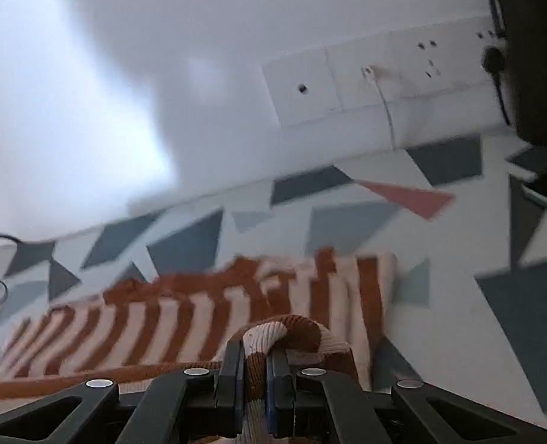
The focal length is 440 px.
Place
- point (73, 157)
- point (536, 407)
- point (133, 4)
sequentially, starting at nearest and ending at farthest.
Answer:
point (536, 407), point (133, 4), point (73, 157)

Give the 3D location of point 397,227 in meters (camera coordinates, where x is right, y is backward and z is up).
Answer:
(0.121, -0.427, -0.005)

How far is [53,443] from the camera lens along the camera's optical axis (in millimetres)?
60

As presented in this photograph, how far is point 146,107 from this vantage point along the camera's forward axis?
1.879 feet

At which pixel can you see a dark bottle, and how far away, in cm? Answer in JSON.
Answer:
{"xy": [535, 40], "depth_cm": 41.9}

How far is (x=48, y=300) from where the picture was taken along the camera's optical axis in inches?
20.13

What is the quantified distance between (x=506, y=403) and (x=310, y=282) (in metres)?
0.173

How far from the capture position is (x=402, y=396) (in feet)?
0.271

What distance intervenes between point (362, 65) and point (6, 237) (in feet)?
2.062

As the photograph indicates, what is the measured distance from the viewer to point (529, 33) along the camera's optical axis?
0.419m

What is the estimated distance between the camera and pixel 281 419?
8.9 centimetres

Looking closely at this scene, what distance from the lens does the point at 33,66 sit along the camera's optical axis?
545mm

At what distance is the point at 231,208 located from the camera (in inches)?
22.30

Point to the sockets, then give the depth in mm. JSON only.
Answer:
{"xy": [371, 81], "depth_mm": 538}

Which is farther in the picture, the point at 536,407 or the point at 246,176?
the point at 246,176

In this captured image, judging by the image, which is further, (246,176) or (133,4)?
(246,176)

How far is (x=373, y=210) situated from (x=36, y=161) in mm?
494

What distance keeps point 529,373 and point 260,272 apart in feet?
0.782

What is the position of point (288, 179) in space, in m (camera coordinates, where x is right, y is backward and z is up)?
(0.020, -0.587, 0.055)
